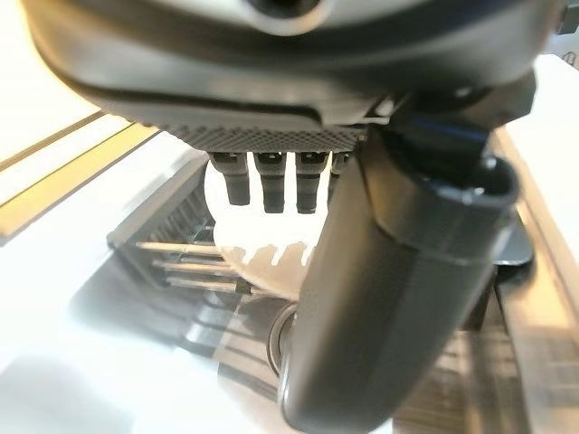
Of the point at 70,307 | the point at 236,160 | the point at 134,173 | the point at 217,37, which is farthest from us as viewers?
the point at 134,173

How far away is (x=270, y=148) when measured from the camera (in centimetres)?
8.5

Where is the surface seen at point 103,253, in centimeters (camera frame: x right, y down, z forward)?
(-21.7, 2.5, 30.6)

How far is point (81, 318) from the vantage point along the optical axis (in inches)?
11.52

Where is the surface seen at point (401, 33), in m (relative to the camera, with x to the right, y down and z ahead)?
(0.015, -0.030, 0.042)

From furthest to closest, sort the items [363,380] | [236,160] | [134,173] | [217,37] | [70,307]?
[134,173] > [70,307] > [236,160] > [363,380] > [217,37]

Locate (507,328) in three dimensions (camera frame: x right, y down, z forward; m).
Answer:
(0.113, 0.054, 0.151)

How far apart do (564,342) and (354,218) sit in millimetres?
135

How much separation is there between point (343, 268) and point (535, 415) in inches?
5.17

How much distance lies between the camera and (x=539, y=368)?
128 mm

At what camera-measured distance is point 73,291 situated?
11.16 inches

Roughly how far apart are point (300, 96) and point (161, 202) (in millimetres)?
336

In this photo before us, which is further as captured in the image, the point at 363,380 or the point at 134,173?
the point at 134,173

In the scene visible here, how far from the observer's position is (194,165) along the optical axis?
1.331 ft

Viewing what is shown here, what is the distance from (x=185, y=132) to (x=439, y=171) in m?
0.06

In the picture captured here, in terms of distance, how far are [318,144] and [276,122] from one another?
1.8 centimetres

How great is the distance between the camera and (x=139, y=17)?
4.1 centimetres

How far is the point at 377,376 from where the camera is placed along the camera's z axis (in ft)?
0.24

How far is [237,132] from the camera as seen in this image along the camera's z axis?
0.234 feet

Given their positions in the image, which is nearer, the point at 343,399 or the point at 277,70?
the point at 277,70

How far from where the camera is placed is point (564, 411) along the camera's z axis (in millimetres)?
114

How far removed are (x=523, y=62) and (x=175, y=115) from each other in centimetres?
6.6

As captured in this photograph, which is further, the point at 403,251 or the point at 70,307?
the point at 70,307
